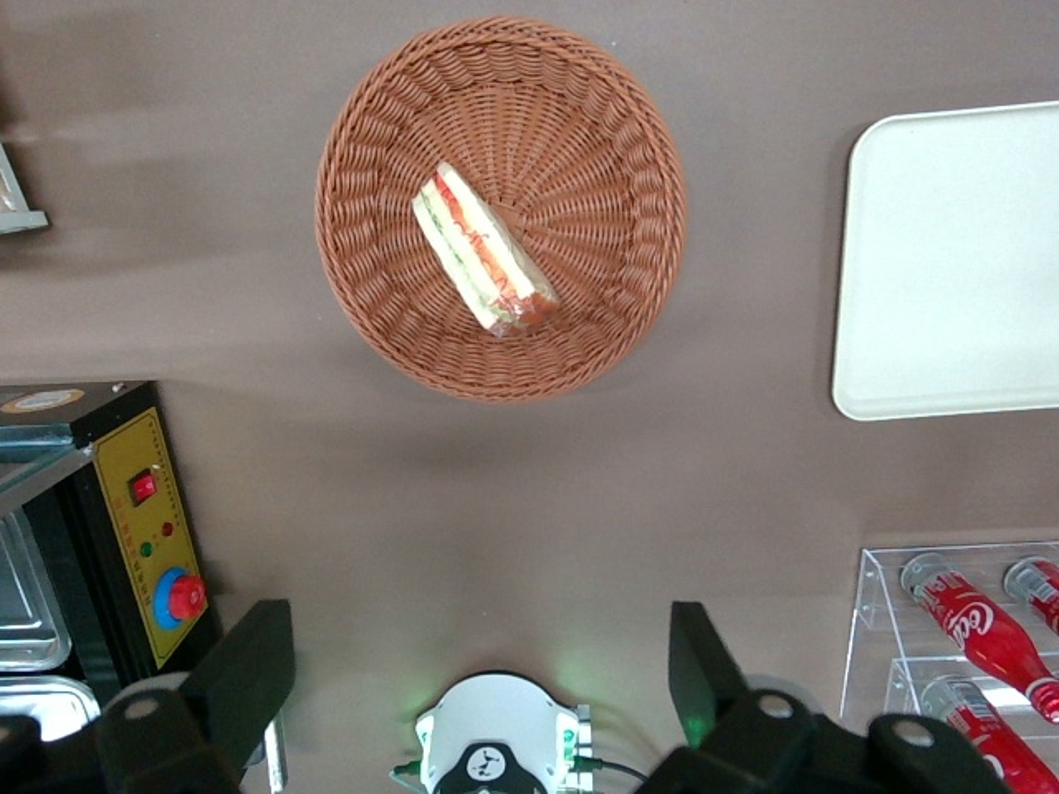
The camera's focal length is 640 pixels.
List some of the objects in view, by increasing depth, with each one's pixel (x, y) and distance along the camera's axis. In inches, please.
wrapped sandwich: [503, 288]; 18.0 in
brown wicker basket: [581, 166]; 20.7 in
red soda bottle: [987, 636]; 21.8 in
white tray: [948, 303]; 22.6 in
red soda bottle: [960, 703]; 23.5 in
clear plastic bin: [896, 649]; 27.7 in

